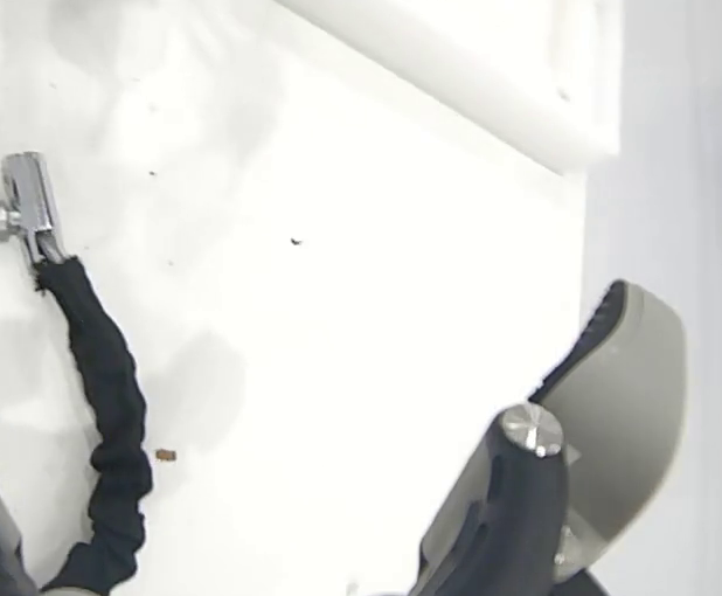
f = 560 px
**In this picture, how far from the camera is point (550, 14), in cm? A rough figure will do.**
That's 42 centimetres.

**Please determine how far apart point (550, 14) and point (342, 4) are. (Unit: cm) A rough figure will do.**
Close to 18 centimetres.

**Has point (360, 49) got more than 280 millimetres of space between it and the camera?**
yes

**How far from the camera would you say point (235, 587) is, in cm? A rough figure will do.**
28 centimetres or so.

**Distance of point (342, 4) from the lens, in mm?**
I'd say 317 millimetres.

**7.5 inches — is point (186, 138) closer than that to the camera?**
no

